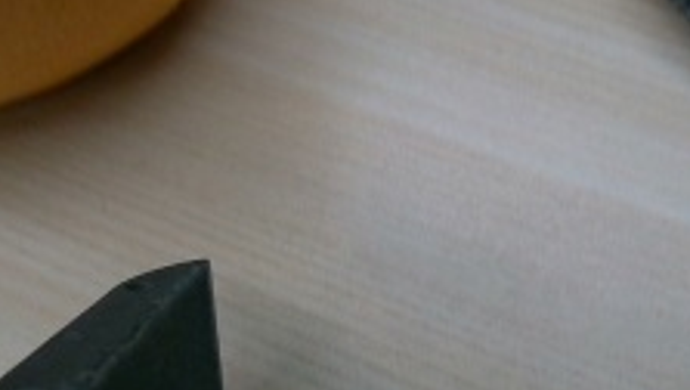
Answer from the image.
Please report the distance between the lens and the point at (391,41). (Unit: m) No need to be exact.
Looks like 0.14 metres.

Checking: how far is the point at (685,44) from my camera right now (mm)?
About 127 millimetres.

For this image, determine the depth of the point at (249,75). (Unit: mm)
That's 138 millimetres.

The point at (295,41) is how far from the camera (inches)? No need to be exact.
Depth: 6 inches.

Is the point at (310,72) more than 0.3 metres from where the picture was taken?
nope

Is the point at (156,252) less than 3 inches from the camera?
nope

